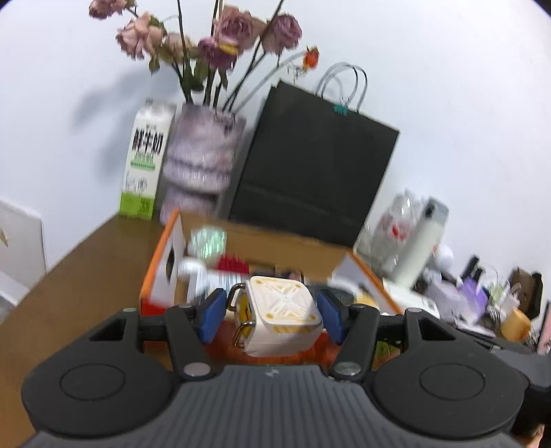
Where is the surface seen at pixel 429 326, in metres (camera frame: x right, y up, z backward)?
(0.060, -0.037, -0.081)

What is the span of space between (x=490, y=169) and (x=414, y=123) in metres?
0.349

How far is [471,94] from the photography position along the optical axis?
0.489 meters

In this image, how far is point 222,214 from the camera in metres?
0.572

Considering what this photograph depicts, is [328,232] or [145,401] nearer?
[145,401]

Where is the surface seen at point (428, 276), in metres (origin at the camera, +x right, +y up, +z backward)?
(0.451, -0.132, -0.637)

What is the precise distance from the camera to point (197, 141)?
1.318ft

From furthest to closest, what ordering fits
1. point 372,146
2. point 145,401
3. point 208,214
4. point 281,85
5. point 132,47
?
point 208,214 > point 372,146 > point 281,85 > point 132,47 > point 145,401

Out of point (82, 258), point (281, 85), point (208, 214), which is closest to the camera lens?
point (82, 258)

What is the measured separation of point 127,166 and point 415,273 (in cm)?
64.3

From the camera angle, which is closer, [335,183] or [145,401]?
[145,401]

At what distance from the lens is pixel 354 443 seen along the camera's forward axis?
34 mm

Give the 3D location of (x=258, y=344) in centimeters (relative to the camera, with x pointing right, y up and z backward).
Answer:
(-0.7, -5.9, -12.5)

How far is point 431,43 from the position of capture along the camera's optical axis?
438 mm

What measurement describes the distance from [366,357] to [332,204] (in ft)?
1.419

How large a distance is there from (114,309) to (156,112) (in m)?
0.354

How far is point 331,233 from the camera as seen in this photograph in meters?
0.495

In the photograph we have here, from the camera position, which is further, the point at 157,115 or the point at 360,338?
the point at 157,115

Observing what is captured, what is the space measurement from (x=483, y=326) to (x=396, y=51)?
0.754 meters

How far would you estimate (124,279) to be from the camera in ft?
1.003

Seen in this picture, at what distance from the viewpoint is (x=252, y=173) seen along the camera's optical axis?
44.5cm

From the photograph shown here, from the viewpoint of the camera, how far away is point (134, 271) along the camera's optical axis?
1.079ft

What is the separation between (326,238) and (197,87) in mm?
371
